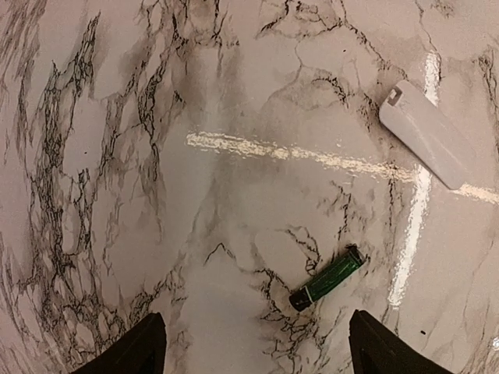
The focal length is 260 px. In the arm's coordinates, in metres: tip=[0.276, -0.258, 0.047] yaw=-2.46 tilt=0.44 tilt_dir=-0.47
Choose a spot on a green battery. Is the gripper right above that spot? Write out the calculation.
Green battery: pixel (337, 272)
Going straight down, the gripper lands at: (271, 292)
Offset right in the picture ≈ 0.033 m
Offset up in the picture ≈ 0.013 m
Picture right, in the arm's axes = (cos(yaw), sin(yaw)) = (cos(-2.46), sin(-2.46)) = (-0.777, -0.630)
Picture up, in the arm's axes = (-sin(yaw), cos(yaw)) = (0.630, -0.777)
Move = offset right × picture right + offset up × picture up = 0.033 × (-0.777, -0.630) + 0.013 × (0.630, -0.777) = (-0.017, -0.031) m
Target = tip + move = (0.276, -0.258) + (-0.017, -0.031) = (0.259, -0.289) m
Distance to move = √((-0.017)² + (-0.031)²) = 0.035 m
Lined up (within 0.02 m)? 0.035 ≥ 0.02, so no
